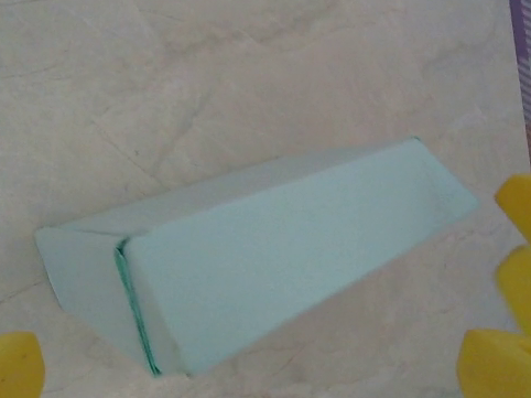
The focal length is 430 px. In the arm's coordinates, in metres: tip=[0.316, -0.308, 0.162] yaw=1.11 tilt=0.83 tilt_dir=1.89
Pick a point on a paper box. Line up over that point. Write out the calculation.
Paper box: pixel (182, 276)
Where the gripper would land: (192, 333)
Error right in the picture: about 0.001 m
Error up in the picture: about 0.014 m
Picture right, in the arm's axes = (cos(yaw), sin(yaw)) = (cos(1.11), sin(1.11)) = (0.445, 0.896)
Picture up, in the arm's axes = (-sin(yaw), cos(yaw)) = (-0.896, 0.445)
Move = error right * picture right + error up * picture up = 0.001 * (0.445, 0.896) + 0.014 * (-0.896, 0.445) = (-0.012, 0.007) m
Target = tip + move = (0.316, -0.308) + (-0.012, 0.007) = (0.304, -0.301) m
Length of the move = sqrt((-0.012)^2 + 0.007^2) = 0.014 m
Lined up to begin with (within 0.02 m)? 0.014 < 0.02, so yes
